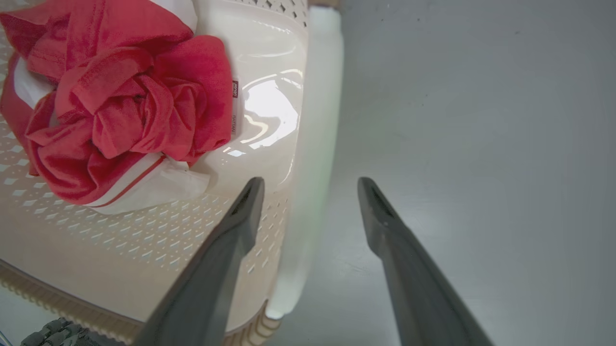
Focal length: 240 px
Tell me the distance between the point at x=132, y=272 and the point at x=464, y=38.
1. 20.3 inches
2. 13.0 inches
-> 2. 13.0 inches
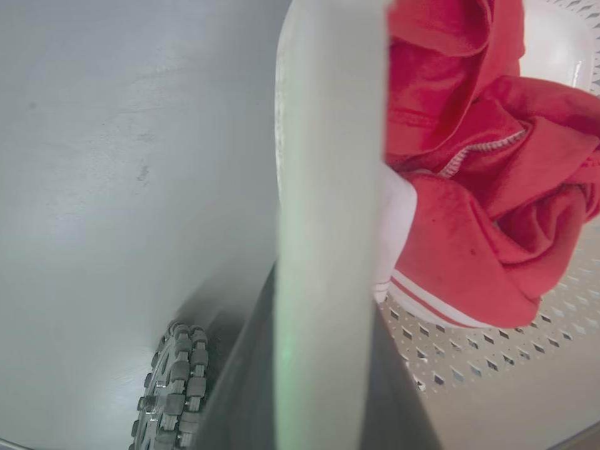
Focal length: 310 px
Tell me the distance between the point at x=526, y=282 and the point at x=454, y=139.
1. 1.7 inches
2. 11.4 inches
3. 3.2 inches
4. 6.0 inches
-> 3. 3.2 inches
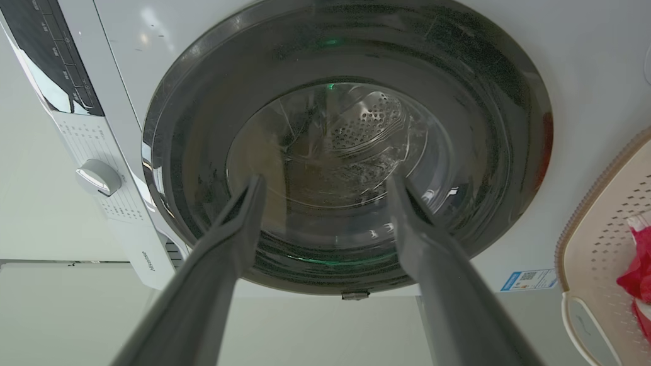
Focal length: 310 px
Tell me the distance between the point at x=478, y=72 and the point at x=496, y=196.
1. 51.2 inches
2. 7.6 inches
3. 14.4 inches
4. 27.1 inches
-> 2. 7.6 inches
